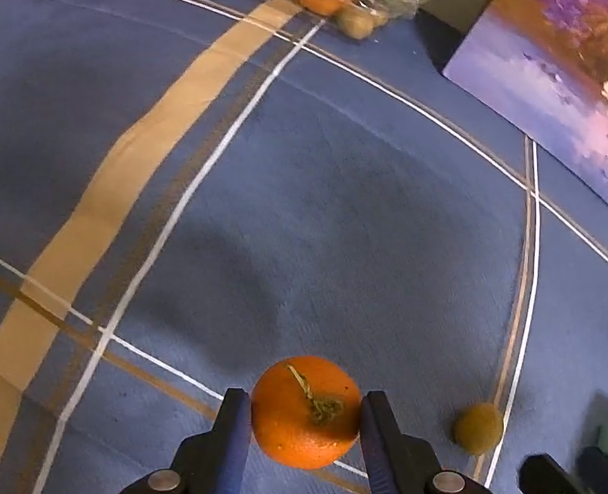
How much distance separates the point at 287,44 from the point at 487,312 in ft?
0.701

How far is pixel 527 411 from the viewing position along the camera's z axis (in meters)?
0.206

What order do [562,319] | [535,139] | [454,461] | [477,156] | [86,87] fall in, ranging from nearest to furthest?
[454,461] < [86,87] < [562,319] < [477,156] < [535,139]

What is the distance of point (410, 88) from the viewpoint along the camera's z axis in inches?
11.31

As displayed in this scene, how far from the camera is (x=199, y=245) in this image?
7.34 inches

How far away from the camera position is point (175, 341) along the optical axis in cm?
16.6

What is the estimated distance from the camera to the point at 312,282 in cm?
19.6

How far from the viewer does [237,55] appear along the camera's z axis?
24.6cm

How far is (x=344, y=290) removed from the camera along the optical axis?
0.200 m

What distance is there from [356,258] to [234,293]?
64 mm

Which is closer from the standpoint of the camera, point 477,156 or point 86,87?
point 86,87

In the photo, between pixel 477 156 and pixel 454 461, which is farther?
pixel 477 156

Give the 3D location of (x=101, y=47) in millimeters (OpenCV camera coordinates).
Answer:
(-123, -126, 220)

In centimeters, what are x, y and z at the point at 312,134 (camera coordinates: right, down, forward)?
(0.5, -6.4, 23.4)

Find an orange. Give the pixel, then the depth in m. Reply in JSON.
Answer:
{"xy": [306, 411], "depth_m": 0.113}

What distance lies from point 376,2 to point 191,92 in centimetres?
15.6

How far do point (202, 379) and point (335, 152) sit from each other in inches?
5.57

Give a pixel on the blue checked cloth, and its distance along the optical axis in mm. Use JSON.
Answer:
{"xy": [18, 190], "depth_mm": 169}

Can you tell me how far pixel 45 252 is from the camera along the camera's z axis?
0.162 meters
